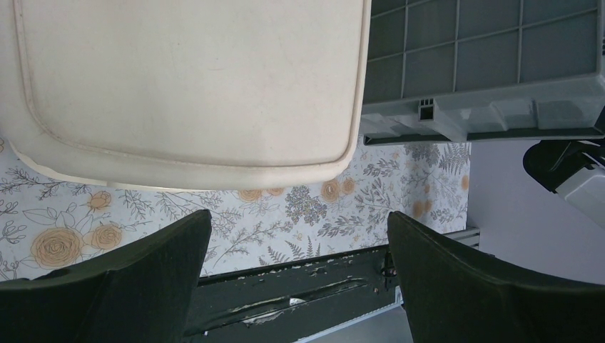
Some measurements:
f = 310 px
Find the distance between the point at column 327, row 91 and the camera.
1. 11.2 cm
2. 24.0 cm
2
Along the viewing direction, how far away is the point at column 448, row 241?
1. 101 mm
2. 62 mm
1
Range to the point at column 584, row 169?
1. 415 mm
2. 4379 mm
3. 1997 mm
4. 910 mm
1
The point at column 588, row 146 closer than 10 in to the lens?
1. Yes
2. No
2
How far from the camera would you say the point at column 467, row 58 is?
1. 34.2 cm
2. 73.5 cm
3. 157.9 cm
1
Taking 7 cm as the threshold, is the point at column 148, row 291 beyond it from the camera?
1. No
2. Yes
2
